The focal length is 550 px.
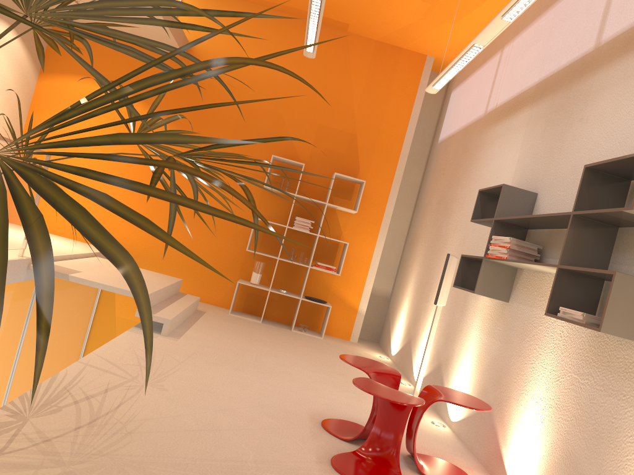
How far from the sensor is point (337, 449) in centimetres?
313

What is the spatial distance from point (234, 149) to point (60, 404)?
15.4ft

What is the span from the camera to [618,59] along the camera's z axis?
323 cm

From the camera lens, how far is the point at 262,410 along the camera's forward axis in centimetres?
344

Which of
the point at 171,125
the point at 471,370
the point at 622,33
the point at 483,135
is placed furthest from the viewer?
the point at 171,125

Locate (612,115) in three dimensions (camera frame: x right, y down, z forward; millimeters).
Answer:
(1686, -695, 3138)

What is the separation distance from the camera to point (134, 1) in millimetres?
1309

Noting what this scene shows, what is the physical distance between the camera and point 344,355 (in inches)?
140

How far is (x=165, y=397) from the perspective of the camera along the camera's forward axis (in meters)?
3.20

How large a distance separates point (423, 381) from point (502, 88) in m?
2.86

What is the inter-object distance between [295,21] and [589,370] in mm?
5753

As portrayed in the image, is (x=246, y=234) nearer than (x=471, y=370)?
No

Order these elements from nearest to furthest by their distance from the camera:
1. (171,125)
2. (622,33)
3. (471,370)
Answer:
(622,33)
(471,370)
(171,125)

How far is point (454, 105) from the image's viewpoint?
22.4 ft

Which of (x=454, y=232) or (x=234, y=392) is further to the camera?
(x=454, y=232)

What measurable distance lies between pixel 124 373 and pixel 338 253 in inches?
157

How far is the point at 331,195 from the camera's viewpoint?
708 cm

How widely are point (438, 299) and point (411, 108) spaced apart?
3.36 meters

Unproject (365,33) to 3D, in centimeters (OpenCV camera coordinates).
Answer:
(62, -260, 699)

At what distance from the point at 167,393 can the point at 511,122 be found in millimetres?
3514

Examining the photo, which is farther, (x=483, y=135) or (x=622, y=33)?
(x=483, y=135)

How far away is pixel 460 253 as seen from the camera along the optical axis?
509 cm

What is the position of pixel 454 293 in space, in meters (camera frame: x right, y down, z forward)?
(1.25, 0.51, 4.96)
